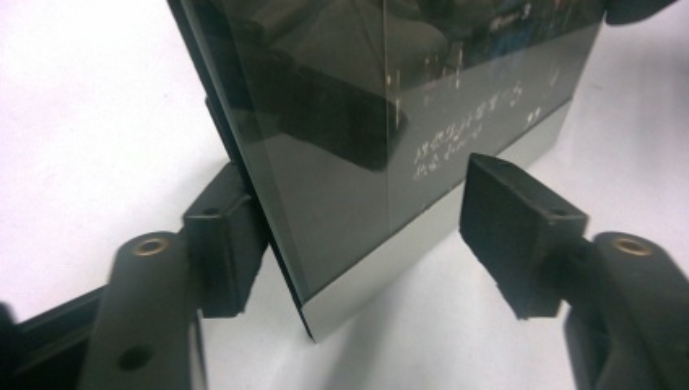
Question: i need the depth for the panel near x=390, y=122
(Unit: mm) Roughly is fine.
Answer: 86 mm

Question: Is it the point at x=234, y=371 or the point at x=423, y=108 that's closer to the camera?
Answer: the point at x=423, y=108

Question: Compare the point at x=239, y=181 with the point at x=223, y=371: which one is closer to the camera?
Answer: the point at x=239, y=181

